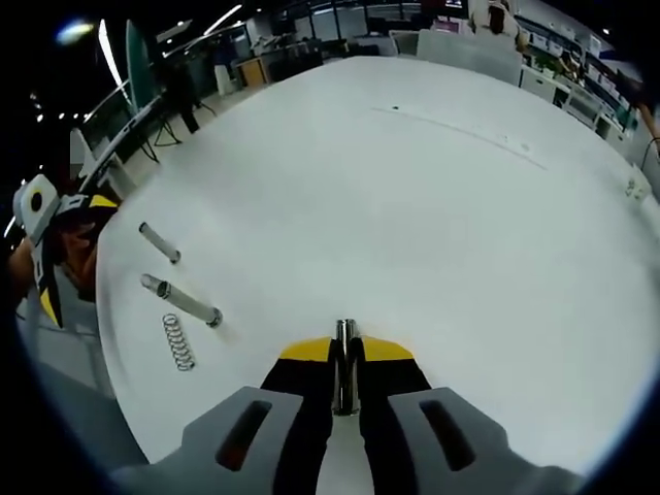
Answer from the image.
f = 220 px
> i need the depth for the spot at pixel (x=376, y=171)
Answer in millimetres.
221
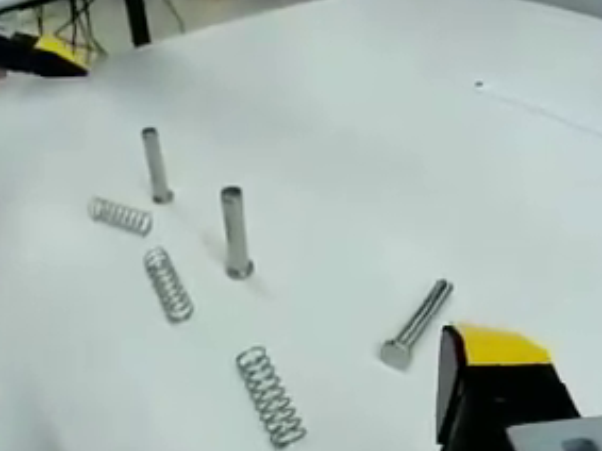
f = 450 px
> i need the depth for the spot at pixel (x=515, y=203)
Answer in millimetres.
311
